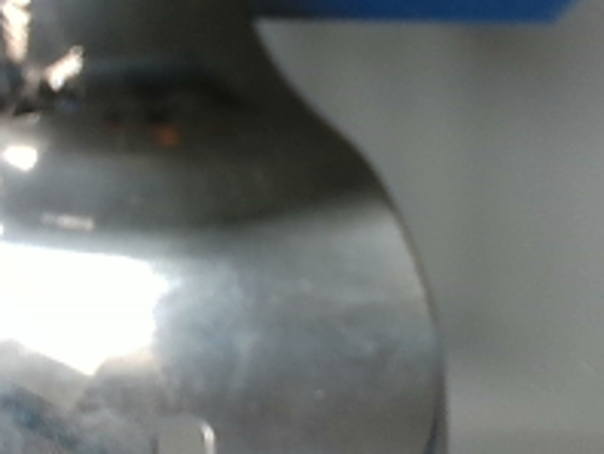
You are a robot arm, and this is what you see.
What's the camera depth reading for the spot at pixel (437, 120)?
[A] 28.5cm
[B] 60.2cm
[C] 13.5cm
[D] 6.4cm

C

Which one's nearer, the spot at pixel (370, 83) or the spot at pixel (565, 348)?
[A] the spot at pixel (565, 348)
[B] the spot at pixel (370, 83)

B

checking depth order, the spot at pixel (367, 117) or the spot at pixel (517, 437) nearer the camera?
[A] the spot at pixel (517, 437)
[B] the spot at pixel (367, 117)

B

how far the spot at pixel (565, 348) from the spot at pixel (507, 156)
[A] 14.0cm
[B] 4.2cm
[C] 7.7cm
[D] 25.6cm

B

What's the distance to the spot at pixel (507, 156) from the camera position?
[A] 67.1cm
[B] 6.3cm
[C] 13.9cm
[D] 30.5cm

C

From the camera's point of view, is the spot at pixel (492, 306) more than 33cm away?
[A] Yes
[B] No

B

